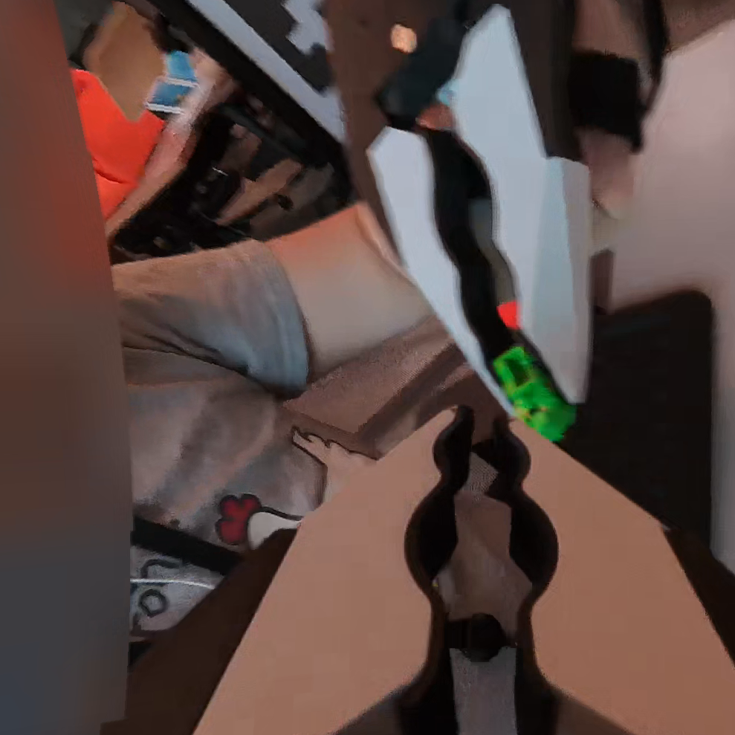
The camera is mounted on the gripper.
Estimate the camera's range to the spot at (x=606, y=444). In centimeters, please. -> approx. 36.3 centimetres
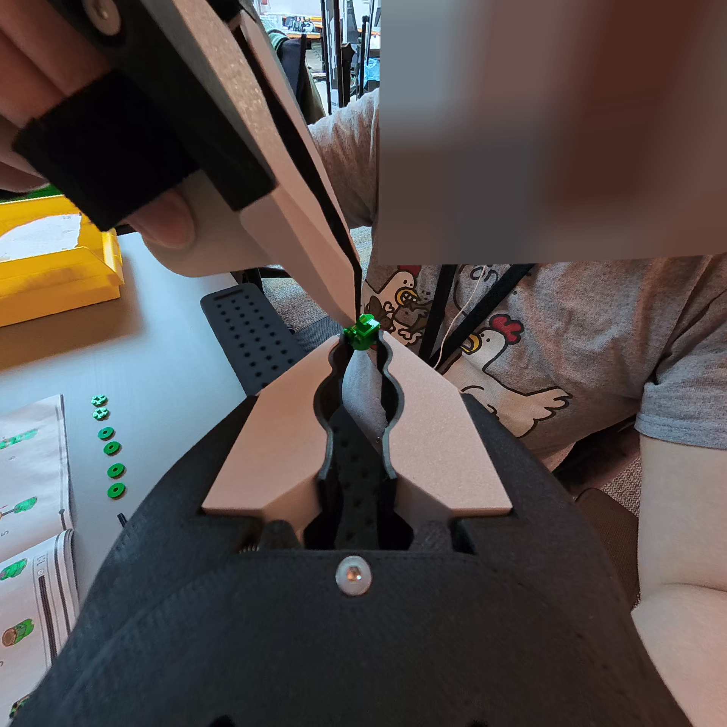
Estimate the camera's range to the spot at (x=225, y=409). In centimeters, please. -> approx. 40.7 centimetres
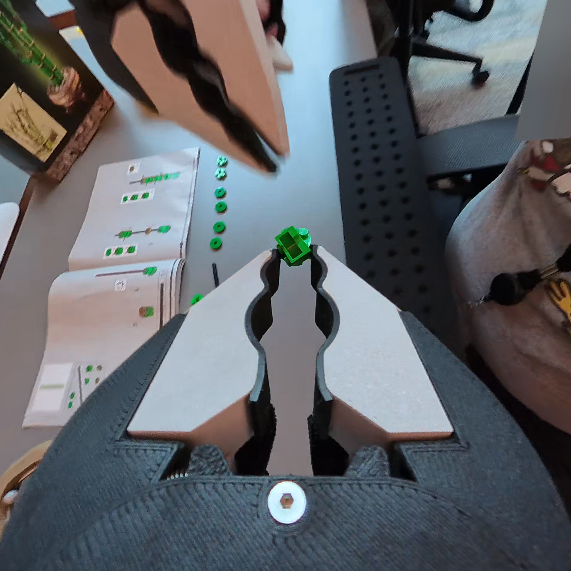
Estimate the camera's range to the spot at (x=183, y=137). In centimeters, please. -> approx. 51.1 centimetres
